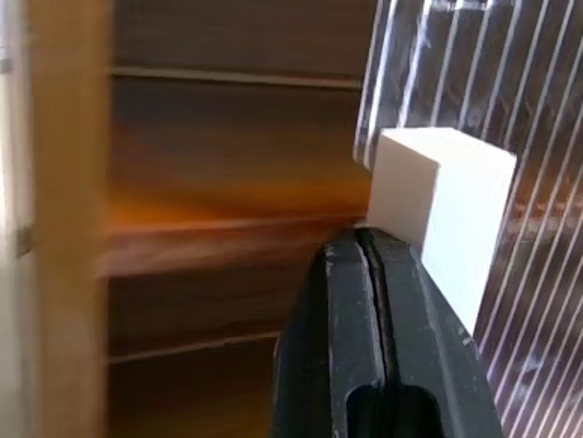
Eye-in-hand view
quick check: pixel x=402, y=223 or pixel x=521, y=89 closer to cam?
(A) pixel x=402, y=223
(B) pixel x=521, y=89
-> A
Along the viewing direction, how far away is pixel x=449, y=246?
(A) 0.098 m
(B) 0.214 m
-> A
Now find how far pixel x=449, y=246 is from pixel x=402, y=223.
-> 0.009 m.
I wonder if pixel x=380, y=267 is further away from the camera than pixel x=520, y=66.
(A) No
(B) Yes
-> A
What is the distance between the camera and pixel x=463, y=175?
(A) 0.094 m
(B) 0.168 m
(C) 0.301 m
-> A
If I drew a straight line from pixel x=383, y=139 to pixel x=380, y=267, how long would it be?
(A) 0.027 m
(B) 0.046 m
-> A
